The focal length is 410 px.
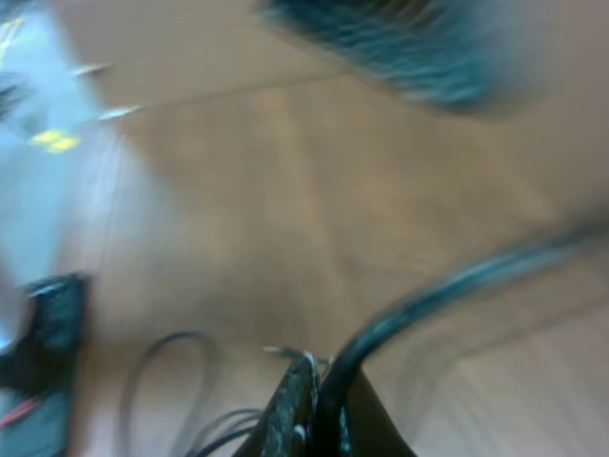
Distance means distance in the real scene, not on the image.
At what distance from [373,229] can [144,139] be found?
19.72 inches

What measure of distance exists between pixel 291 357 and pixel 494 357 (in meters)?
0.265

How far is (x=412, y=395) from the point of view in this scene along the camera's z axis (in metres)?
0.500

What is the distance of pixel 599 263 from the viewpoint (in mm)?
584

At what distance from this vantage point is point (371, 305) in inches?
22.79

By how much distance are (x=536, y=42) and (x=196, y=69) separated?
2.110 feet

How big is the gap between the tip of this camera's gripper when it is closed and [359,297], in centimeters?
50.2

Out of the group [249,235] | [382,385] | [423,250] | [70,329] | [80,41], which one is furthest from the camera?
[80,41]

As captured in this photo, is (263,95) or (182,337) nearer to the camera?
(182,337)

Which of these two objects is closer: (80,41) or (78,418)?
(78,418)

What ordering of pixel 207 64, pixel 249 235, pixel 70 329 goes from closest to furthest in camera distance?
pixel 70 329, pixel 249 235, pixel 207 64

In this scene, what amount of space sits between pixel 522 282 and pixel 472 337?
4.85 inches

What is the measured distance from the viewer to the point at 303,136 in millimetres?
818

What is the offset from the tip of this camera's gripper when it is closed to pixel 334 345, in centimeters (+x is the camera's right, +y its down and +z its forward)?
(3.4, 12.2, 45.3)

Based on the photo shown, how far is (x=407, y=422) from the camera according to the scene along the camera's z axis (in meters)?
0.481

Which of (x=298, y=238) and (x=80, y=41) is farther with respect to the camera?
(x=80, y=41)

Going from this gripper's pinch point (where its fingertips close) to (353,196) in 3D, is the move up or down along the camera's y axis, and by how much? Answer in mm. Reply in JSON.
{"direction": "up", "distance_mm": 90}

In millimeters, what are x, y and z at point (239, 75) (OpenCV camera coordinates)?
(-140, -332, 902)

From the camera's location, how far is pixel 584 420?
46.3 centimetres

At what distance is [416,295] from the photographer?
22.99 inches

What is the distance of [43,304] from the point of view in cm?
59.0

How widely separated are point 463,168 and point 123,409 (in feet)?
2.124

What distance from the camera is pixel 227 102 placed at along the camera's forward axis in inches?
35.60

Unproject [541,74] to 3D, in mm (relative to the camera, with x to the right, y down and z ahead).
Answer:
(380, -248, 628)

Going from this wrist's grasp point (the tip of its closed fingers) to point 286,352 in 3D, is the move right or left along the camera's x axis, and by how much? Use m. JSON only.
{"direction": "left", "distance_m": 0.030}

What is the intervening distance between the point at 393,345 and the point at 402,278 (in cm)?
10.6

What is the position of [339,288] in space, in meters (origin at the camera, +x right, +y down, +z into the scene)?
(0.052, 0.088, 0.599)
